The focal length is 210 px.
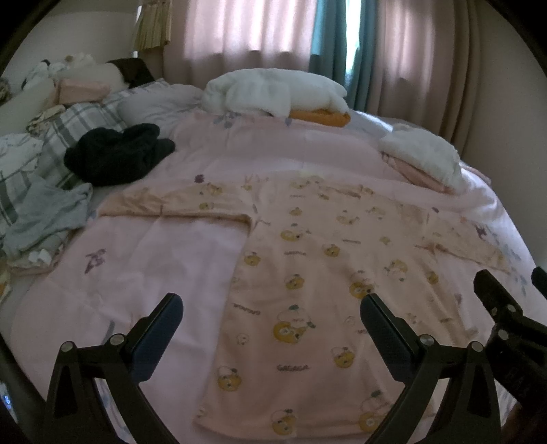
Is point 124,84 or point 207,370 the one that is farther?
point 124,84

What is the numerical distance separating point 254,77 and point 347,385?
30.48 inches

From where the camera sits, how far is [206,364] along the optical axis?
18.1 cm

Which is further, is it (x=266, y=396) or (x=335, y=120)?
(x=335, y=120)

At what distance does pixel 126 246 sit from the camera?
0.29 m

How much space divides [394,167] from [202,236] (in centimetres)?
52.9

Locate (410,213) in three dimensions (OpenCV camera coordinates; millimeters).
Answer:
(298, -30, 388)

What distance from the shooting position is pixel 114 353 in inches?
1.96

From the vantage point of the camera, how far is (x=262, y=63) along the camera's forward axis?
1069mm

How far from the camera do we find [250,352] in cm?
19.6

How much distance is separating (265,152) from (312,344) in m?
0.48

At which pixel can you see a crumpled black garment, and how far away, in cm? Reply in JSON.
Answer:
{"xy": [115, 157], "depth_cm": 40.1}

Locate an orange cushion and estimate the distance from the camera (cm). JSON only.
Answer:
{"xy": [320, 117], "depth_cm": 62.7}

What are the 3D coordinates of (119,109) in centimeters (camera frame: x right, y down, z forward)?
(-61.2, -46.8, 56.6)

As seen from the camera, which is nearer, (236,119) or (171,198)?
(171,198)

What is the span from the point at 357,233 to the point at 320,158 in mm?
270

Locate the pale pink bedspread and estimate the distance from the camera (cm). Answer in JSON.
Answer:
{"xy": [147, 260], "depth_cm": 27.4}

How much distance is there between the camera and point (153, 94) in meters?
0.65

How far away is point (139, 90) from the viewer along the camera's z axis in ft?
2.15

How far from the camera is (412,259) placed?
0.29m
